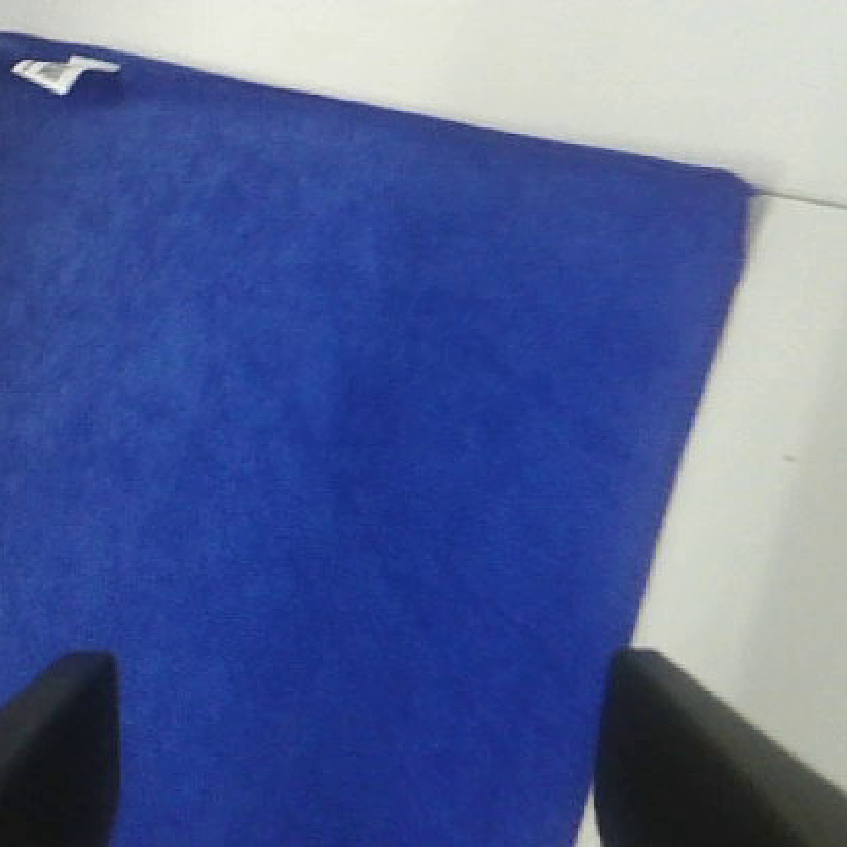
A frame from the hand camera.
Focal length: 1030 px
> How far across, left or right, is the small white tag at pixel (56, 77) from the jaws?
5 in left.
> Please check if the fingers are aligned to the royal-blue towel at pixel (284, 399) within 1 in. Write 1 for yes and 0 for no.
0
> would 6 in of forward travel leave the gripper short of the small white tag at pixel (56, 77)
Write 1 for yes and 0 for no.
1
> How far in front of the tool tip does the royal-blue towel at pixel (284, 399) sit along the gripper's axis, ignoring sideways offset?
10 in.
